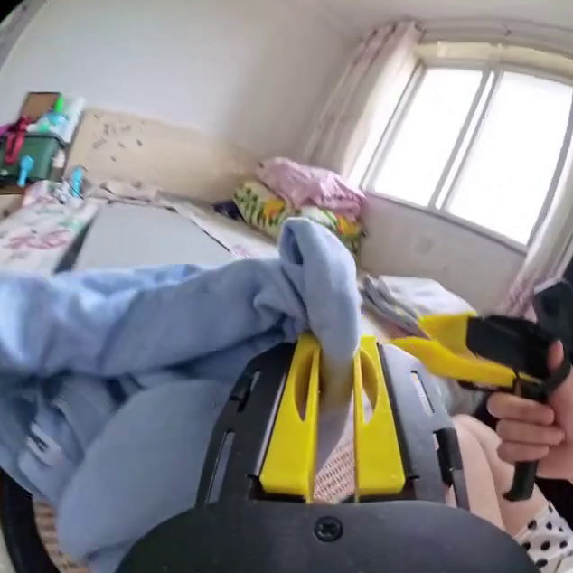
Is the camera closer to the spot at x=239, y=422 than to the spot at x=268, y=214?
Answer:
Yep
Which one's nearer, the spot at x=464, y=246 or the spot at x=350, y=168?
Answer:
That would be the spot at x=464, y=246.
Which lies at the greater depth: the spot at x=452, y=137 or the spot at x=509, y=226?
Answer:
The spot at x=452, y=137 is the farther one.
What distance is the spot at x=291, y=185 from the camera at? Measure in metres.
Answer:
1.79 m, roughly.
How far off is the spot at x=464, y=246 from the spot at x=509, y=226? Measure in metres.
Answer:
Estimated: 0.39 m.
Calculate the distance from the spot at x=268, y=214 to the spot at x=452, y=137. Measure in metres.
Answer:
The distance is about 1.67 m.
Based on this photo, what's the distance between the spot at x=239, y=422 and the spot at x=350, y=168? Measure in metres.
Answer:
Somewhere around 2.45 m.
